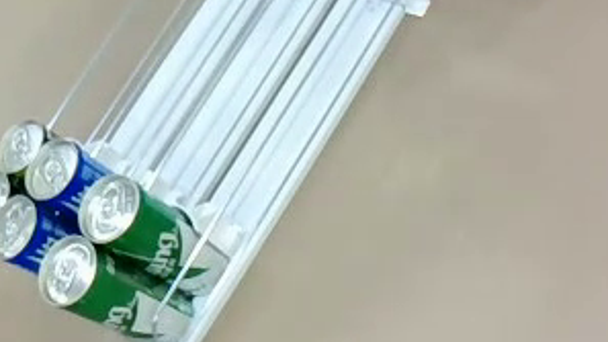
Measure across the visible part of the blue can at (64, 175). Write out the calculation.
Real size ≈ 4.8 cm
Edges: (44, 202), (83, 152)
Size in the image = √((83 - 44)² + (202 - 152)²) = 63 px
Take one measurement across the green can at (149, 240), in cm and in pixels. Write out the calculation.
Real size ≈ 4.8 cm
Edges: (135, 265), (170, 207)
Size in the image = √((170 - 135)² + (265 - 207)²) = 68 px
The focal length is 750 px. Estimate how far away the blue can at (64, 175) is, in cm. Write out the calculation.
Depth = focal length · real size / size in the image = 750 · 4.8 / 63 = 57.1 cm
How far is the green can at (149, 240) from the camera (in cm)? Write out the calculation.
Depth = focal length · real size / size in the image = 750 · 4.8 / 68 = 52.9 cm
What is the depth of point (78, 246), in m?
0.511
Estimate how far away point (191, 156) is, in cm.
67.5
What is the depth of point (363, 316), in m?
0.537
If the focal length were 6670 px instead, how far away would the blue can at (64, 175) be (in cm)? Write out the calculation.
Depth = focal length · real size / size in the image = 6670 · 4.8 / 63 = 508.2 cm
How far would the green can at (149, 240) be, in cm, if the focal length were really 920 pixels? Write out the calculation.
Depth = focal length · real size / size in the image = 920 · 4.8 / 68 = 64.9 cm
